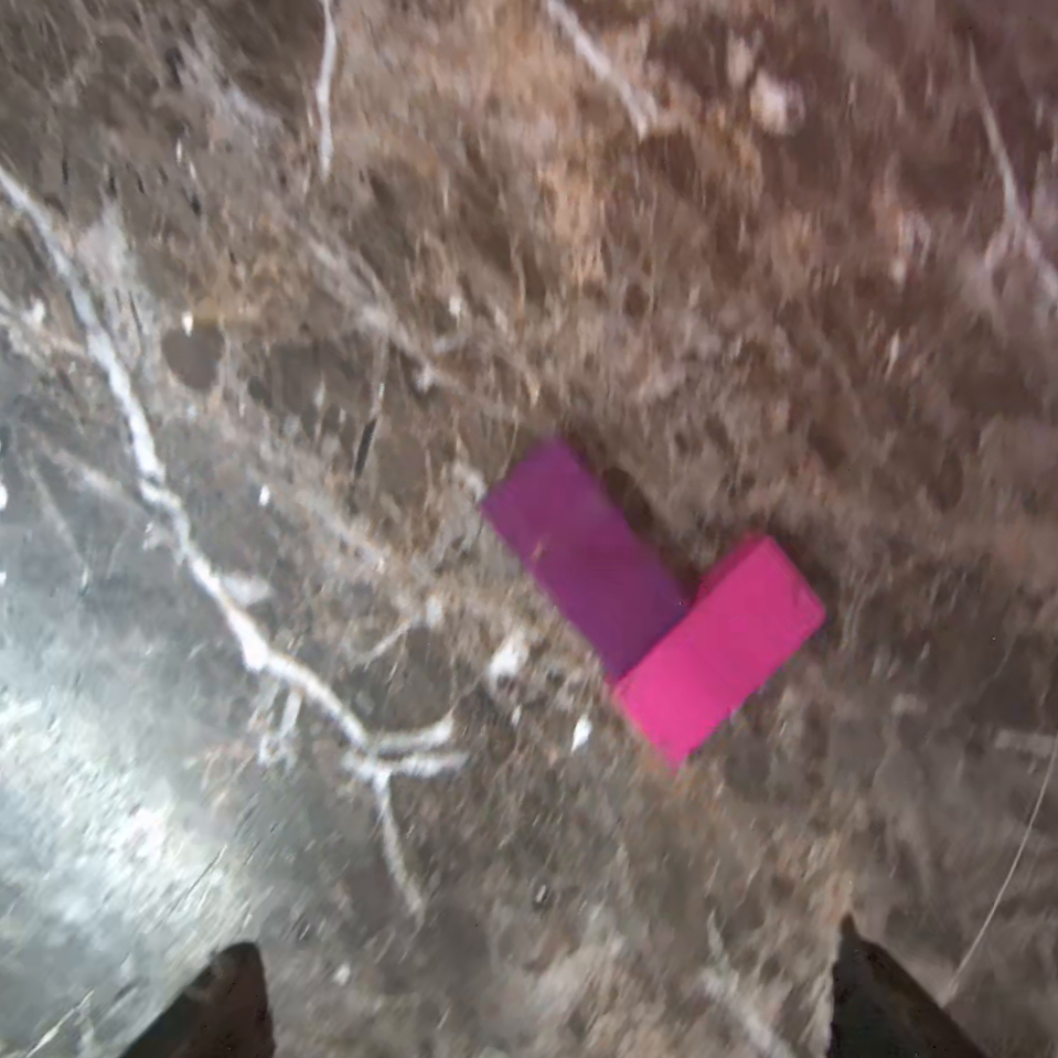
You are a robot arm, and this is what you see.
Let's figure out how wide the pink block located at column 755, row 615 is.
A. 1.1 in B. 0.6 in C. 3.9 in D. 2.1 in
A

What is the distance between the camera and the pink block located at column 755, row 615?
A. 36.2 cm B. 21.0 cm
B

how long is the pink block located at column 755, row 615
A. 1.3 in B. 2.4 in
B

